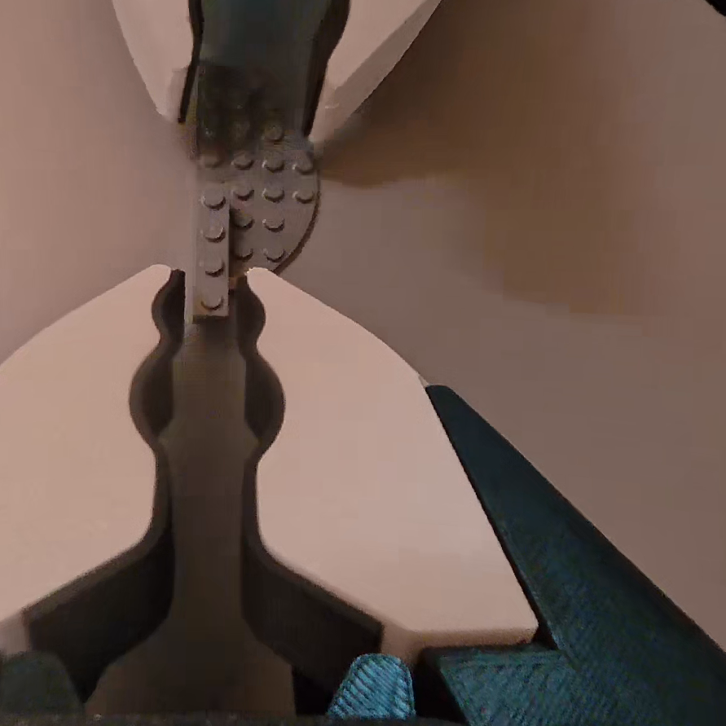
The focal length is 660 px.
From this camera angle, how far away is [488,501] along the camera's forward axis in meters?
0.083

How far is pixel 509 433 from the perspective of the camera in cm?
18.0

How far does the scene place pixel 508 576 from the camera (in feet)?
0.247

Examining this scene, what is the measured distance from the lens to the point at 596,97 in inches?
8.11

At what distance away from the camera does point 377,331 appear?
0.565ft

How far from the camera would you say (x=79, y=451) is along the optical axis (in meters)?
0.077

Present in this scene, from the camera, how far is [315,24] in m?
0.179
